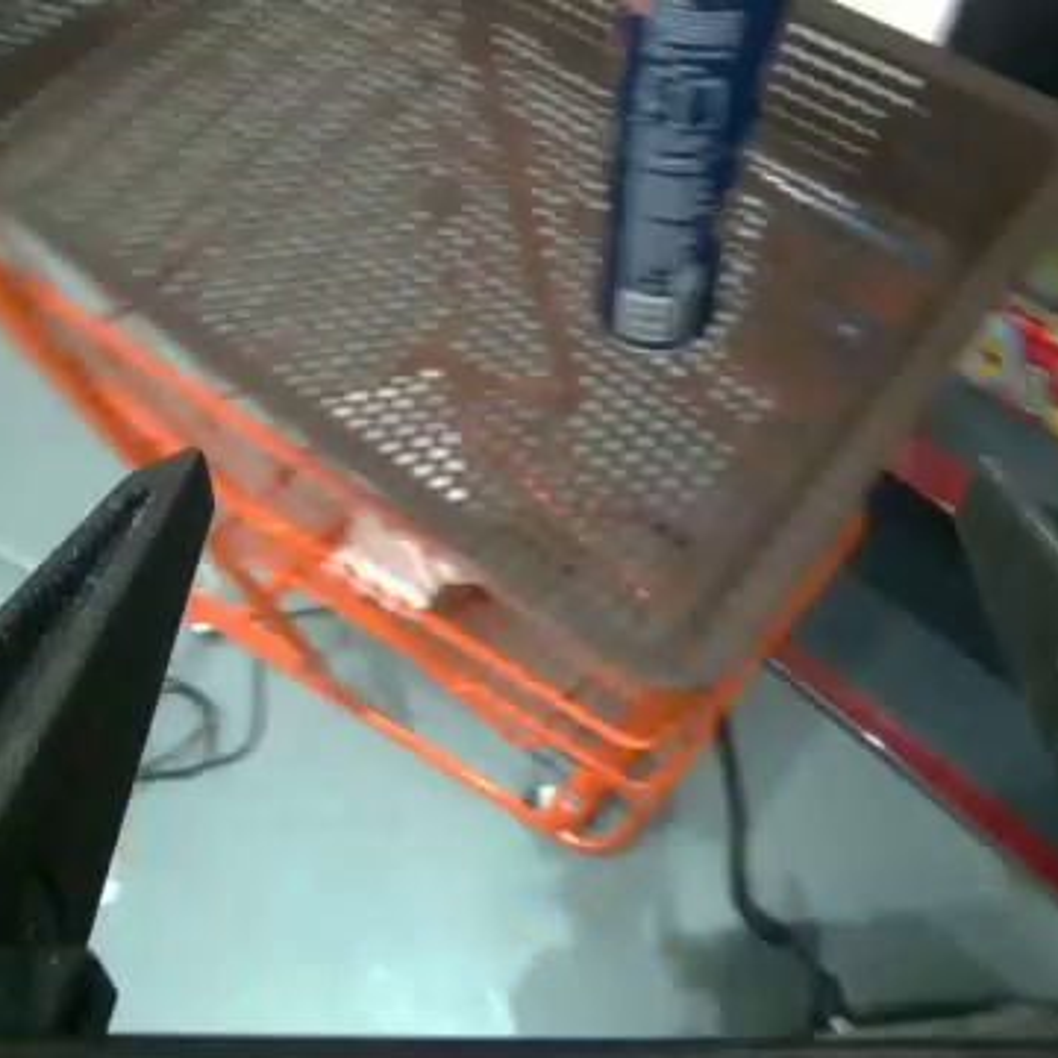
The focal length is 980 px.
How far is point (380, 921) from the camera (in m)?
1.106
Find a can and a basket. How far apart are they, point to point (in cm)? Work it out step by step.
Can: pixel (680, 163), depth ≈ 41.9 cm
Basket: pixel (304, 239), depth ≈ 58.4 cm
Difference in the image plane ≈ 19.7 cm
Depth difference = 58.4 − 41.9 = 16.5 cm
Distance = √(difference in the image plane² + depth difference²) = √(19.7² + 16.5²) = 25.7 cm
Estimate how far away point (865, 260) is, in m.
0.550
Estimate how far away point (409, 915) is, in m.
1.106
